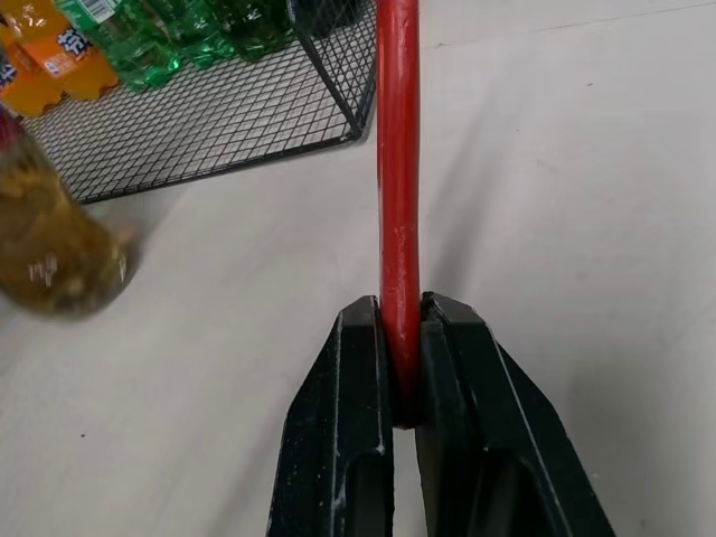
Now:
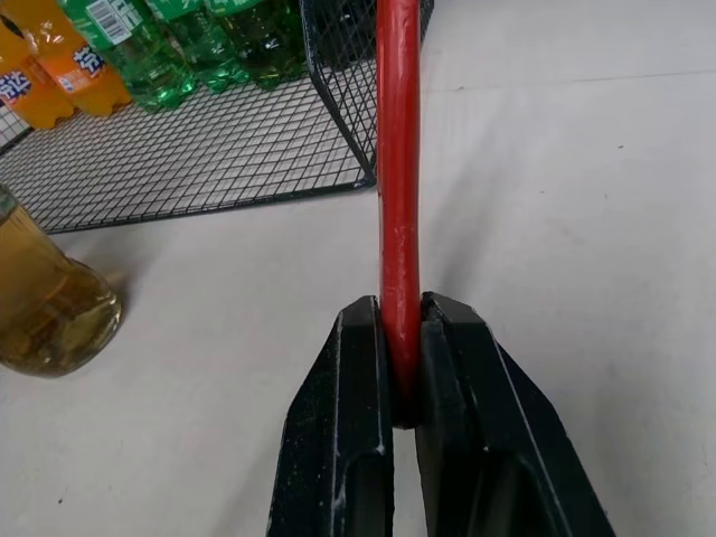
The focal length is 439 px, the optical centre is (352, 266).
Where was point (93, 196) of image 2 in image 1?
[88, 173]
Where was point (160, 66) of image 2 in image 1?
[145, 44]
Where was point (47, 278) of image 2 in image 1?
[54, 240]
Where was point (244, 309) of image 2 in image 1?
[243, 258]
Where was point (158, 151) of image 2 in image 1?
[149, 127]
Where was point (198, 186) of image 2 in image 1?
[190, 154]
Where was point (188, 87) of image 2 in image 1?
[174, 65]
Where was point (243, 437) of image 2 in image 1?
[250, 365]
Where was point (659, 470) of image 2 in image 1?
[621, 350]
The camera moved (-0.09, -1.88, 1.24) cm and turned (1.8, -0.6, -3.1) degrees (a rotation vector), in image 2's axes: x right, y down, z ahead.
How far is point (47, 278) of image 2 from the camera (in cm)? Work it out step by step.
Match in image 1: (54, 240)
Lens distortion: small
Without the rotation = (54, 240) rotated by (-1.8, 0.6, 3.1) degrees = (63, 238)
Disparity in y = 238 - 278 = -40 px
Pixels from centre = 238 - 266 = -28 px
Depth = (focal length · move down - pixels from centre · move ahead) / disparity = (439 · (-1.88) - (-28) · 1.24) / (-40) = (-825.32 - (-34.72)) / (-40) = -790.6 / (-40) = 19.8 cm
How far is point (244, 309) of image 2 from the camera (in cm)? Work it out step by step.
Match in image 1: (243, 258)
Lens distortion: small
Without the rotation = (243, 258) rotated by (-1.8, 0.6, 3.1) degrees = (248, 266)
Disparity in y = 266 - 309 = -43 px
Pixels from centre = 266 - 266 = 0 px
Depth = (focal length · move down - pixels from centre · move ahead) / disparity = (439 · (-1.88) - 0 · 1.24) / (-43) = (-825.32 - 0) / (-43) = -825.32 / (-43) = 19.2 cm
